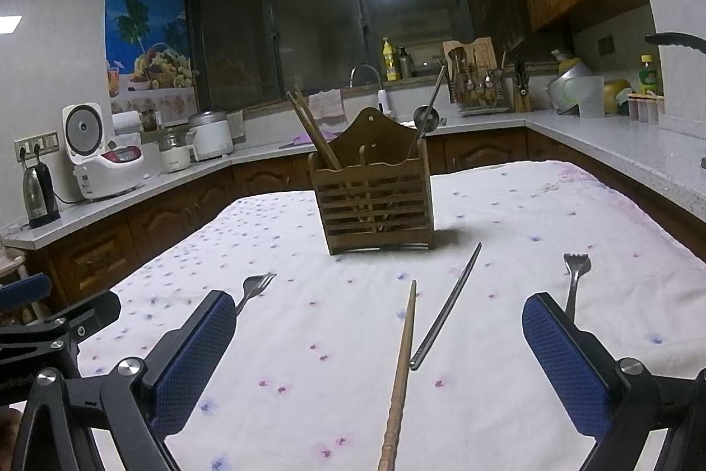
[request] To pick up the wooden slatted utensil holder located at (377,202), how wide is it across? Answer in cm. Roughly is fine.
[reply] 15 cm
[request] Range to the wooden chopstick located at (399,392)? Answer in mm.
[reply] 208 mm
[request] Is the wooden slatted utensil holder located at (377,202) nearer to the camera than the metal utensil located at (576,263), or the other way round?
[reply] The metal utensil
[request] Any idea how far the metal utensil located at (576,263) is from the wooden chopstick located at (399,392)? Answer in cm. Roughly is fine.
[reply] 23 cm
